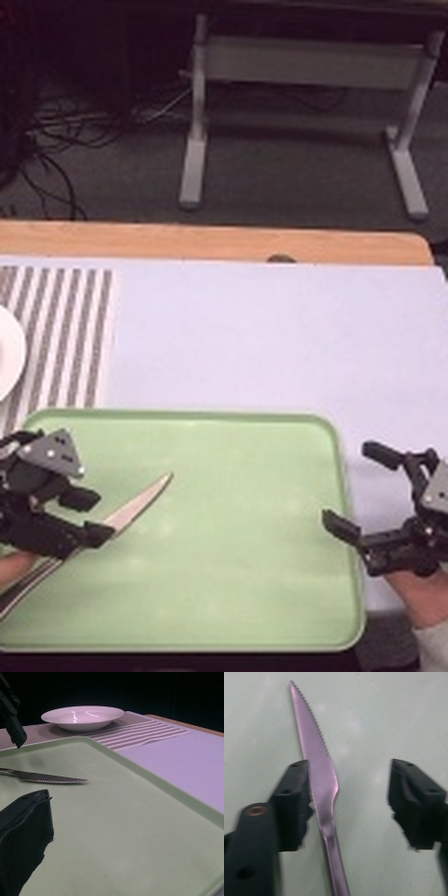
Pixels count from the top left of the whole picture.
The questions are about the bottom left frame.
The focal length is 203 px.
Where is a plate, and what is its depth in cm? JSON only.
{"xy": [82, 716], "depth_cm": 58.2}
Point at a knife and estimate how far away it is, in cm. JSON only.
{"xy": [39, 778], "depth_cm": 28.1}
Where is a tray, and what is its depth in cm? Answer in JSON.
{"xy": [126, 835], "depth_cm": 19.6}
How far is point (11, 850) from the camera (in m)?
0.061
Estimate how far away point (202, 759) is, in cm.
35.8
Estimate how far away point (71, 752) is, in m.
0.376
